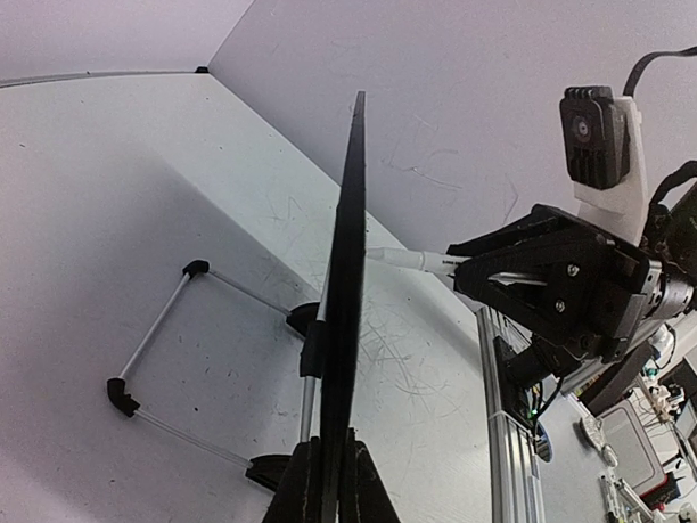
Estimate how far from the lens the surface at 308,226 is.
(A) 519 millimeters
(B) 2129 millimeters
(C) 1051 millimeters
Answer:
A
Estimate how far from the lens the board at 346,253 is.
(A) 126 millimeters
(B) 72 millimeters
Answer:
B
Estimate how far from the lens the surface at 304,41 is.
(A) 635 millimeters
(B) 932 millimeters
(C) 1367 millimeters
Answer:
A
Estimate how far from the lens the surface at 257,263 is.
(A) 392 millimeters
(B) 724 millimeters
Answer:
A
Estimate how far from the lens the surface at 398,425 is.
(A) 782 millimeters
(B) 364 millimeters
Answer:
B
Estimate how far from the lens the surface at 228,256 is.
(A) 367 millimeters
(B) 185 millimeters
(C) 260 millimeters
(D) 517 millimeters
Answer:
A
